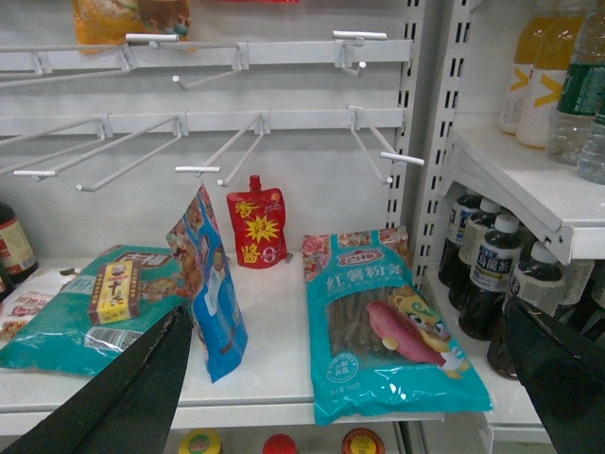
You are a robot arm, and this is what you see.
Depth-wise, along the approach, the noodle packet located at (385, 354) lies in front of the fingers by 0.253 m.
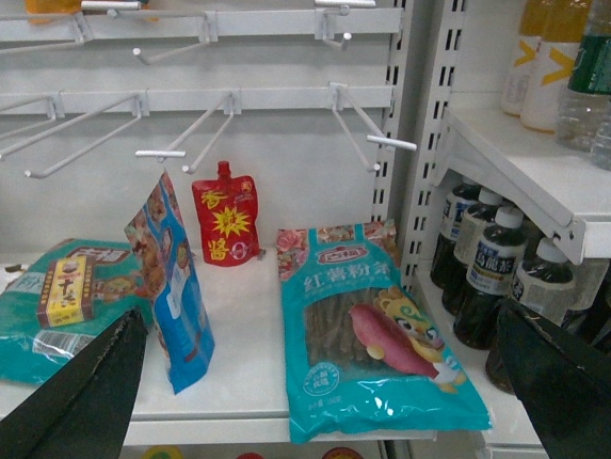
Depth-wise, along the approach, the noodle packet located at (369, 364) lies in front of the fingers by 0.253 m.
